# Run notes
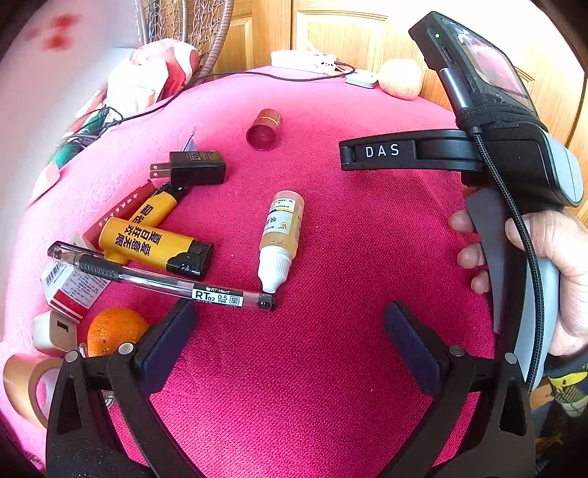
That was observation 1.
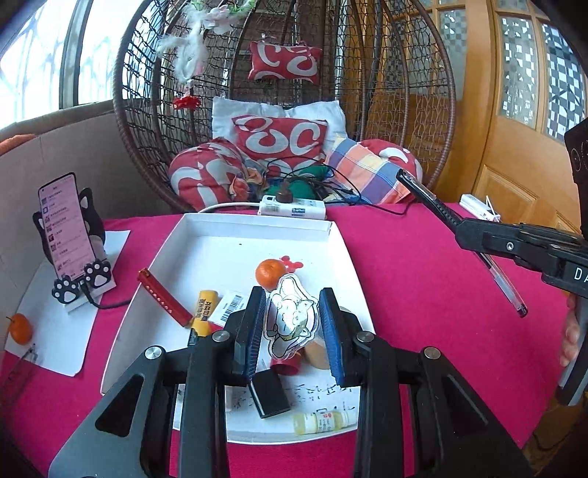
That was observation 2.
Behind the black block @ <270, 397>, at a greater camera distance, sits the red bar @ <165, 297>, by 5.7 cm.
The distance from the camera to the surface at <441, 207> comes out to 12.6 cm.
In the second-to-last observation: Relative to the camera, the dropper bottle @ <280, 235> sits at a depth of 12.3 cm.
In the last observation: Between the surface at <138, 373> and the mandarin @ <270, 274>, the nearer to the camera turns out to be the surface at <138, 373>.
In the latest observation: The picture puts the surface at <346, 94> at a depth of 85.9 cm.
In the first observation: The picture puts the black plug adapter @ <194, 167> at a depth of 15.5 cm.
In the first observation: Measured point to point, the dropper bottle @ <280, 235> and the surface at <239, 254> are 3.3 cm apart.
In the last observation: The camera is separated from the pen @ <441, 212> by 12.5 cm.
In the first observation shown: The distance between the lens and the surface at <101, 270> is 9.4 cm.
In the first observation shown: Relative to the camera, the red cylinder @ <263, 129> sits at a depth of 19.2 cm.
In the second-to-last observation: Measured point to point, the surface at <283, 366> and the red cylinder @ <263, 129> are 19.1 cm apart.
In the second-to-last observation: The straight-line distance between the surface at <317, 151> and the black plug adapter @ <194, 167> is 11.6 cm.
